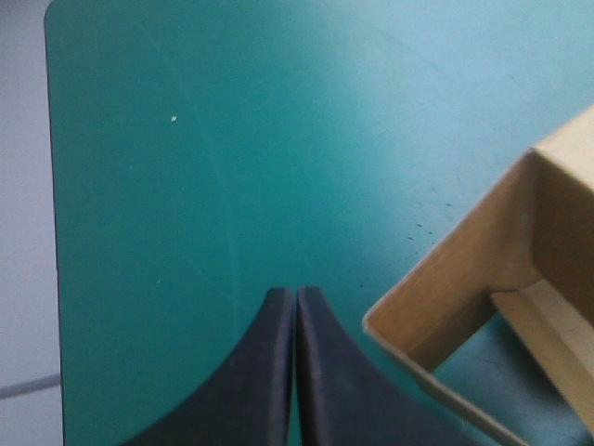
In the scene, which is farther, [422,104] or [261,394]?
[422,104]

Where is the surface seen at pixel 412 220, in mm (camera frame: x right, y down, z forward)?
(101, 17, 390)

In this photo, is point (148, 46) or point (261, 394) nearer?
point (261, 394)

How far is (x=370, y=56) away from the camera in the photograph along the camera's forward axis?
440 millimetres

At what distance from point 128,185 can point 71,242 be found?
8.9cm

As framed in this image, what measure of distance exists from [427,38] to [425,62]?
24 millimetres

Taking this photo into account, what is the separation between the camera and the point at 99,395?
1.468 feet

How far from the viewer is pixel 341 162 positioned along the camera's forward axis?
1.389 ft

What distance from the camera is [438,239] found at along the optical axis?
14.92 inches

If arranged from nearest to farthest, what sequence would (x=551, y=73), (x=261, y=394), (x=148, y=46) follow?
(x=261, y=394), (x=551, y=73), (x=148, y=46)

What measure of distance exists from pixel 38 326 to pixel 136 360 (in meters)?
0.137

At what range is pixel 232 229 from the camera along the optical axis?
1.453 feet

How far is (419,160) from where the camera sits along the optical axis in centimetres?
40.0

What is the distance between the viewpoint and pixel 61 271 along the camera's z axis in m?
0.499

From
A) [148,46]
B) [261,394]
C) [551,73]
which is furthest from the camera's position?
[148,46]

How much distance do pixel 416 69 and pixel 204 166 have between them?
8.90 inches

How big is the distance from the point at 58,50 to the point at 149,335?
383 millimetres

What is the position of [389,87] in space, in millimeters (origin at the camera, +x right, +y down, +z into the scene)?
(89, -104, 426)

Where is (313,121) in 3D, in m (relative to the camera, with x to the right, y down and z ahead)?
(0.019, -0.076, 0.443)

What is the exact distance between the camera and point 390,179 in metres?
0.404

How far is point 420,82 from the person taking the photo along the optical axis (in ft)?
1.369

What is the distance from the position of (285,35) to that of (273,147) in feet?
0.401
